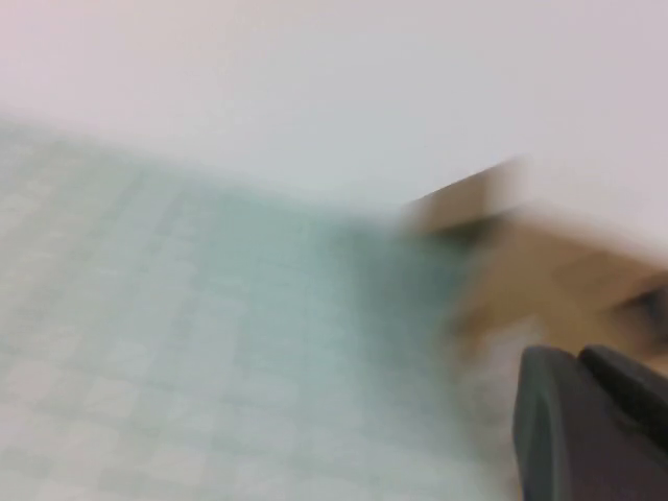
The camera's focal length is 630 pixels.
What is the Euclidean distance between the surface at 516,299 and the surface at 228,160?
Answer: 40.8 cm
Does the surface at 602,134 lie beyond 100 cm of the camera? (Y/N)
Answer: N
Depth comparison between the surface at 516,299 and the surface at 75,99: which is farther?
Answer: the surface at 75,99
